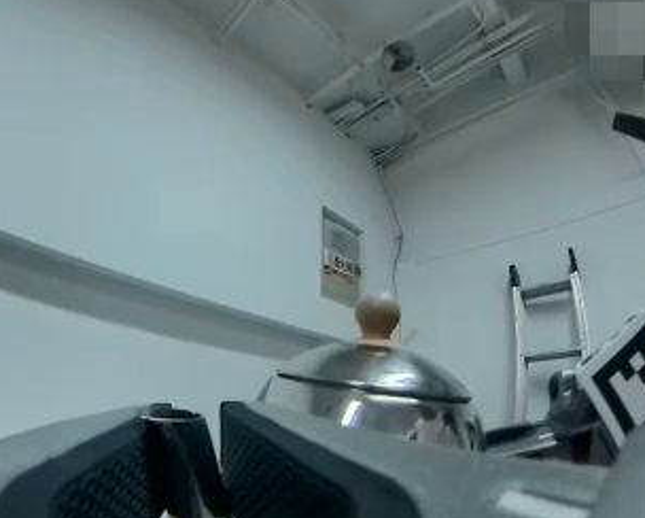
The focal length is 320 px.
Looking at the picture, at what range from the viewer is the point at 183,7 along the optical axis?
4.620 feet

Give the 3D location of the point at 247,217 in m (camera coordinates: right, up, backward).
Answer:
(-0.323, 0.185, -1.388)

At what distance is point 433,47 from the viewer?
2067 millimetres

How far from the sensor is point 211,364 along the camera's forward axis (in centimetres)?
123.2

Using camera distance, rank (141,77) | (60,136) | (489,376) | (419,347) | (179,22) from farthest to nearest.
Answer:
(419,347), (489,376), (179,22), (141,77), (60,136)

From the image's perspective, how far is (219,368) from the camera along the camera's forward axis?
4.139 ft

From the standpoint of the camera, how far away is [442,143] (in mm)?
2569

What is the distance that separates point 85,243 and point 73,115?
19.00 inches

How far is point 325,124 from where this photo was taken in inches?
88.18

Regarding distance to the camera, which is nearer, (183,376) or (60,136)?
(60,136)

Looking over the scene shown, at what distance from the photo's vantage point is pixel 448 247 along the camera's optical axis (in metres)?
2.361

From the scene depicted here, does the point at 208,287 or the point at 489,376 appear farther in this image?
the point at 489,376

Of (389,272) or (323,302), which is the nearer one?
(323,302)

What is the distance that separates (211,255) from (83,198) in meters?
0.523

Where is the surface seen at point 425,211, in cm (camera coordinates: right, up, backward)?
(78.4, 35.3, -253.8)

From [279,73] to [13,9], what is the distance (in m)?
1.576

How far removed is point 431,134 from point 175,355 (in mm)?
2422

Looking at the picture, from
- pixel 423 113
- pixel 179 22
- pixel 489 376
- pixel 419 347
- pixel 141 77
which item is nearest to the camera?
pixel 141 77

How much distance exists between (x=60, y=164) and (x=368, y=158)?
230.7cm

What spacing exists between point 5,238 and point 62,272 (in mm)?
229

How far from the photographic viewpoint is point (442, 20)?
6.158 ft

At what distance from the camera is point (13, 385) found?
0.622m

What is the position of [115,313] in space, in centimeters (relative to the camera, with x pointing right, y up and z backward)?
(-70.4, -19.9, -94.5)
